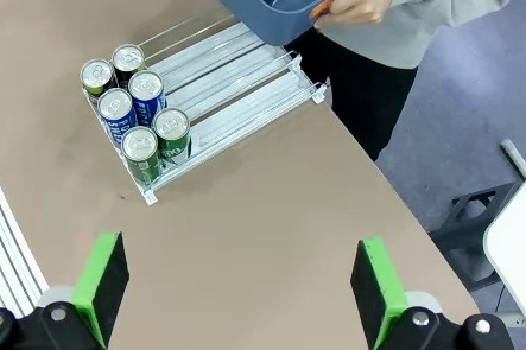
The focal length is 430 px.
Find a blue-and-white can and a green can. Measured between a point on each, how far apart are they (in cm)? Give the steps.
Blue-and-white can: at (145, 86), depth ≈ 62.6 cm
Green can: at (171, 122), depth ≈ 60.6 cm
Difference in the image plane ≈ 7.0 cm
Depth difference = 62.6 - 60.6 = 2.0 cm
Total distance = √(difference in the image plane² + depth difference²) = √(7.0² + 2.0²) = 7.3 cm
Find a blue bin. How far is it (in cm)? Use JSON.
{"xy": [277, 18], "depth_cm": 56.2}
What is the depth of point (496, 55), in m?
2.054
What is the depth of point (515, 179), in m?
1.765
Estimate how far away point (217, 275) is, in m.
0.660
